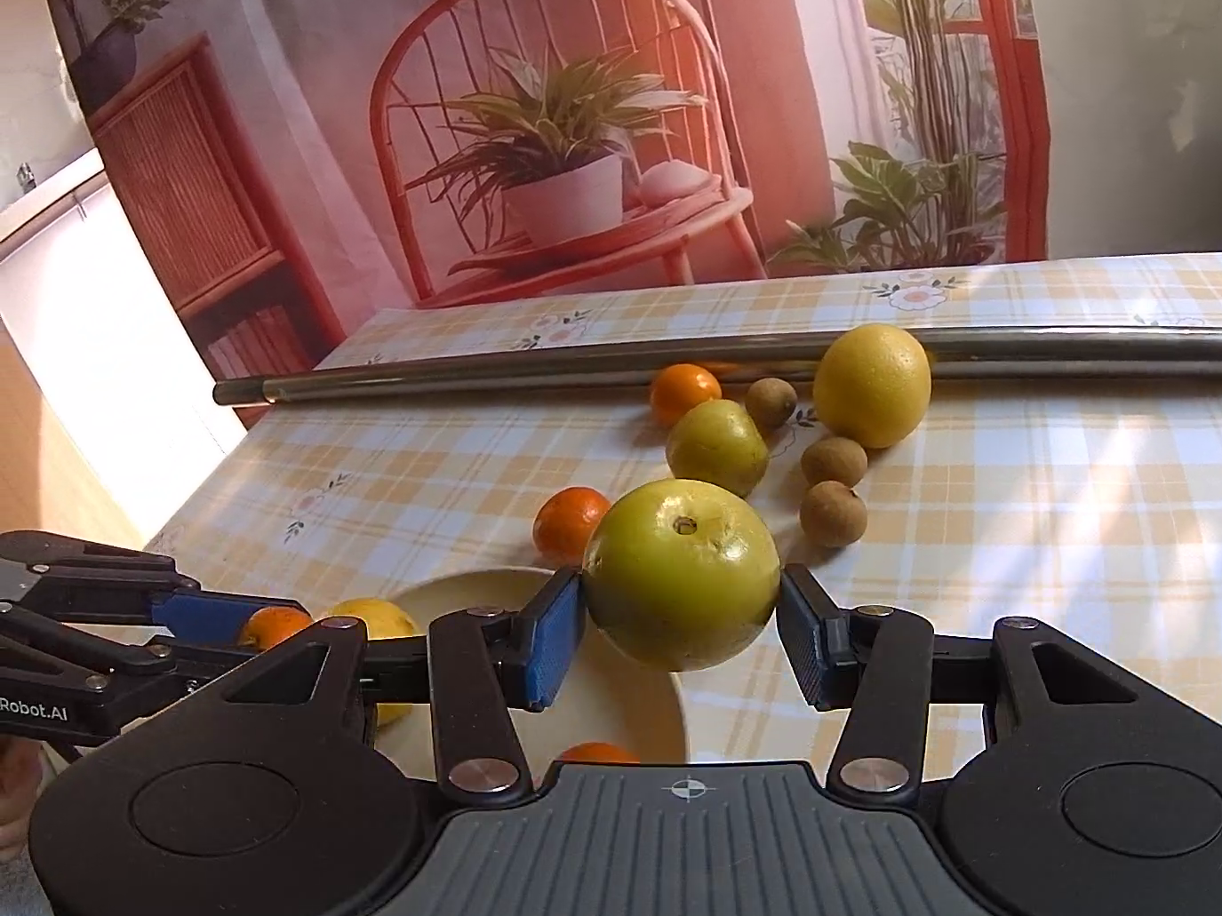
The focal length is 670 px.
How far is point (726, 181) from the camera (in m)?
0.767
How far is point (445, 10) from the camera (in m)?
0.564
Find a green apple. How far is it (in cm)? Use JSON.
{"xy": [682, 573], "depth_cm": 12.9}
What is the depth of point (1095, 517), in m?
0.240
